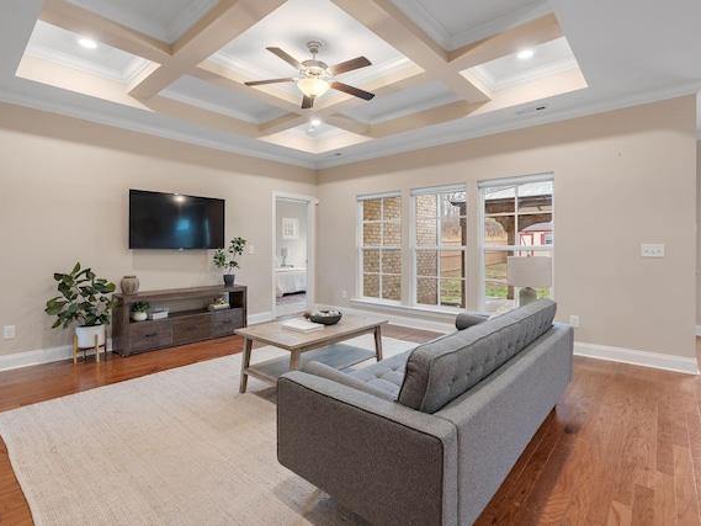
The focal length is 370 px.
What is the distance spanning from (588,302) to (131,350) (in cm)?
503

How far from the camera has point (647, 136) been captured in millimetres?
3708

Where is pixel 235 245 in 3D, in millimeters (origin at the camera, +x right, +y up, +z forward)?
(-1703, 256, 5334)

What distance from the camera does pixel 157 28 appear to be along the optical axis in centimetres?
286

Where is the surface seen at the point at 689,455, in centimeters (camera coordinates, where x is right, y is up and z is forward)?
(195, -111, 218)

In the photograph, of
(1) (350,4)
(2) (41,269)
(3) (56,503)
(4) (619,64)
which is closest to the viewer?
(3) (56,503)

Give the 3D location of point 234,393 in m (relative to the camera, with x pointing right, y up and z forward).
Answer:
(-0.94, -1.06, 2.93)

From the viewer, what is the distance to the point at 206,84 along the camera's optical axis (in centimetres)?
391

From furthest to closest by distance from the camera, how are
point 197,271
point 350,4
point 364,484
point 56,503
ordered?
1. point 197,271
2. point 350,4
3. point 56,503
4. point 364,484

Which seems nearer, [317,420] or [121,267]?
[317,420]

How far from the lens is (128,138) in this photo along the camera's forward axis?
4304 millimetres

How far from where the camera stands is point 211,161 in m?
5.12

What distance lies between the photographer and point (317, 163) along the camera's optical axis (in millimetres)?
6524

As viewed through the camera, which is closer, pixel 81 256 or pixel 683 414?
pixel 683 414

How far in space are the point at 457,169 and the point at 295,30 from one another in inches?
111

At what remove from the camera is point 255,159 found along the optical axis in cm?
567

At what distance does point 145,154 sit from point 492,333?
4569 mm

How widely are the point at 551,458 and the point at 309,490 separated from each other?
139cm

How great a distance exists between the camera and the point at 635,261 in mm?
3808

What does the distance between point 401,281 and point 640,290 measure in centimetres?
285

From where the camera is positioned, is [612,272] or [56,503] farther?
[612,272]

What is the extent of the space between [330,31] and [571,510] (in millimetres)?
3540

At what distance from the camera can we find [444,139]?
16.6 feet
